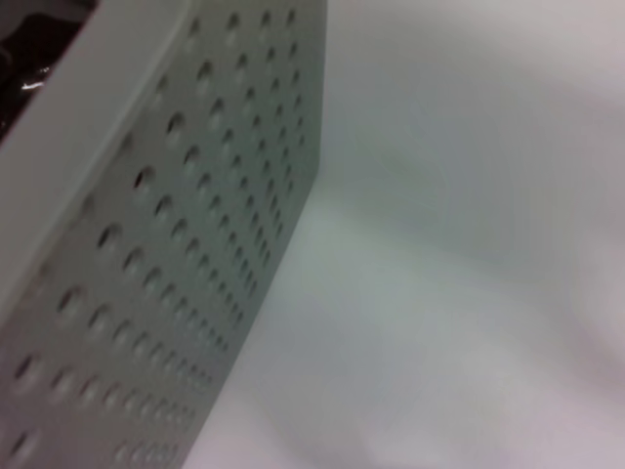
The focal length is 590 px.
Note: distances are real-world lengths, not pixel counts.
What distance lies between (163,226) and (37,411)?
0.03 metres

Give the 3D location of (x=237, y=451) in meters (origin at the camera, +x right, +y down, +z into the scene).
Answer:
(-0.022, 0.070, 0.197)

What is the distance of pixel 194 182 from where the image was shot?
108mm

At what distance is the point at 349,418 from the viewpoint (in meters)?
0.20

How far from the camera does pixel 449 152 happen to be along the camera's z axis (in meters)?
0.23

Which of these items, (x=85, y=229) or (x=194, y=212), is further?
(x=194, y=212)

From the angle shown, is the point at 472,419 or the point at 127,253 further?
the point at 472,419

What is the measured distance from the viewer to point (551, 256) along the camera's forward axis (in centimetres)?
21.6

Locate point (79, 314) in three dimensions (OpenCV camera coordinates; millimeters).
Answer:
(-33, 11, 87)

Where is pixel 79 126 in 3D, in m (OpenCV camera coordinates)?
(-0.024, -0.012, 0.063)

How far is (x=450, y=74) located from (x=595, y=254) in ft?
0.29

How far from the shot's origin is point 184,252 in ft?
0.38

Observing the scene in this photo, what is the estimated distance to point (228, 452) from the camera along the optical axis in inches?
7.75

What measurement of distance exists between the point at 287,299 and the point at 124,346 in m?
0.11

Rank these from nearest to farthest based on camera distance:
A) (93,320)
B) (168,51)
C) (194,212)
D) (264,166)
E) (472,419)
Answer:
(168,51) → (93,320) → (194,212) → (264,166) → (472,419)

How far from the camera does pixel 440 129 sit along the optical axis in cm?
23.5

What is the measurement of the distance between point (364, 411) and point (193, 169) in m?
0.12

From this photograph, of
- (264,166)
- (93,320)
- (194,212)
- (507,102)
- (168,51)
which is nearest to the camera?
(168,51)

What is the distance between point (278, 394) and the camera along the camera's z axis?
0.20m

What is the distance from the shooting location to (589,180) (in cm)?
22.5

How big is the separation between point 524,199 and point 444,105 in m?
0.05

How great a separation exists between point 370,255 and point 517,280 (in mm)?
52
